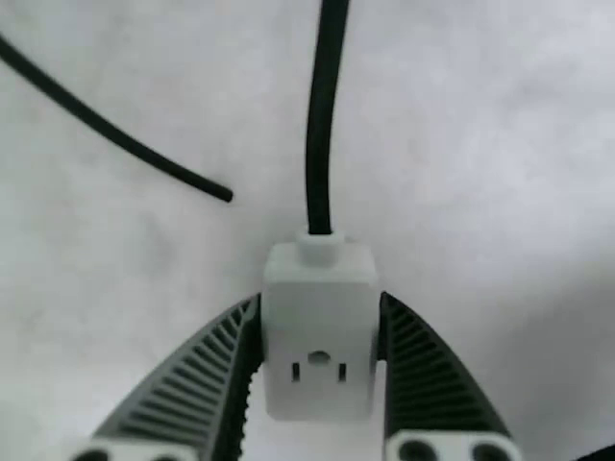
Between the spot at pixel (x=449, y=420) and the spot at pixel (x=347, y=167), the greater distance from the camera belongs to the spot at pixel (x=347, y=167).
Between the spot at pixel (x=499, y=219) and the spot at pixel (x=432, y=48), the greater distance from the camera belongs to the spot at pixel (x=499, y=219).
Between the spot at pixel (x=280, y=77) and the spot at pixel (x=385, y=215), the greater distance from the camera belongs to the spot at pixel (x=385, y=215).
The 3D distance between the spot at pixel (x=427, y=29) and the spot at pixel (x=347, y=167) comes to 3.4 cm.
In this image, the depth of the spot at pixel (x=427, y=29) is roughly 8.7 cm.
